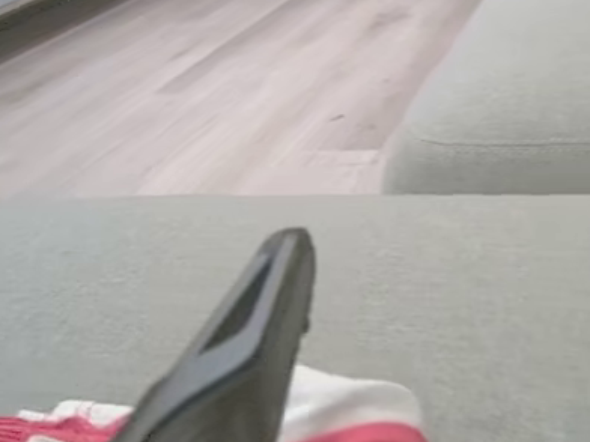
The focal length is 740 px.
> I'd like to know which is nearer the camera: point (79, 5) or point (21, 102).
point (21, 102)
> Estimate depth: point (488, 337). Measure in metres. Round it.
0.3
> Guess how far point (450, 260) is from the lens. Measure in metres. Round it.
0.4
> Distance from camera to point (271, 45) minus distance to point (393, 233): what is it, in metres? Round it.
1.7
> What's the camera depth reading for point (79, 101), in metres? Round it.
2.0
